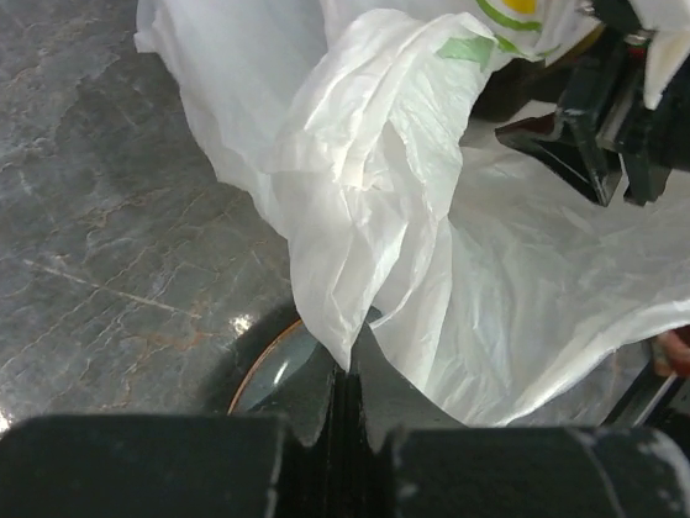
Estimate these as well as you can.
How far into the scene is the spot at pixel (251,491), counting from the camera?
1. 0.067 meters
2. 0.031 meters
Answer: 2. 0.031 meters
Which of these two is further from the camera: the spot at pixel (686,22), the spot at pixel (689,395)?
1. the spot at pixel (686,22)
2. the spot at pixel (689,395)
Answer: 2. the spot at pixel (689,395)
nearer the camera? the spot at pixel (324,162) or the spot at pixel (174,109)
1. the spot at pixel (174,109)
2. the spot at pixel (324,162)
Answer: 2. the spot at pixel (324,162)
